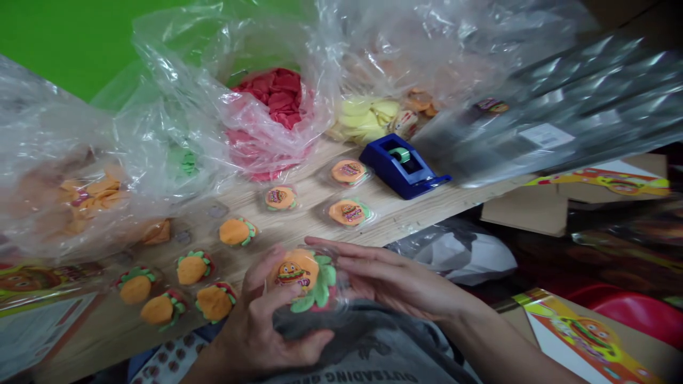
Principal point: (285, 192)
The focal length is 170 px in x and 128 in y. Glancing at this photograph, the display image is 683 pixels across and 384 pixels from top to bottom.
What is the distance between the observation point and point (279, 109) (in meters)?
0.380

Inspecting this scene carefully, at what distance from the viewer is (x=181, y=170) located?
0.371 m

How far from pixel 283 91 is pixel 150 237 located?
1.688ft

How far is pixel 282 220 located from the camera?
34.4 centimetres

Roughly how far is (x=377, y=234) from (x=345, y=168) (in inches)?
6.68

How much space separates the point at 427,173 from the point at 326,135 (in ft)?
0.693

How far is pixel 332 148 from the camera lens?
38.4 cm

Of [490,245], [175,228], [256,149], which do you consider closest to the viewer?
[256,149]

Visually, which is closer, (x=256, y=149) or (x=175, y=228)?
(x=256, y=149)

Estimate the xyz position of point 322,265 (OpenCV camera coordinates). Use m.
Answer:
(0.038, 0.098, 0.169)

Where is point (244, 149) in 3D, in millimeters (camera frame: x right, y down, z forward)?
(-74, -105, 311)

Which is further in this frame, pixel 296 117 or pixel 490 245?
pixel 490 245

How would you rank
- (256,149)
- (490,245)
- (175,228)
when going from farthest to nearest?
(490,245) → (175,228) → (256,149)

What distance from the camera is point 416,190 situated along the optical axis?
0.288 m

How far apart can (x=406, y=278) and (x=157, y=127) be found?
40.6 cm

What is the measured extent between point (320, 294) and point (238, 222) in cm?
21.0

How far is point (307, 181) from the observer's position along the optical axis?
366 mm

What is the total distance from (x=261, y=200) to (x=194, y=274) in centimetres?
21.0

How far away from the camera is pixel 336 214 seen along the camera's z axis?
0.962 feet

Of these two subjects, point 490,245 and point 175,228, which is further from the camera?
point 490,245

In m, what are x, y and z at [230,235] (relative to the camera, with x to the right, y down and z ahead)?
(-0.102, 0.108, 0.314)

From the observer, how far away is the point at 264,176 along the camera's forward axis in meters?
0.377

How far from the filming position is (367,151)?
0.326 m
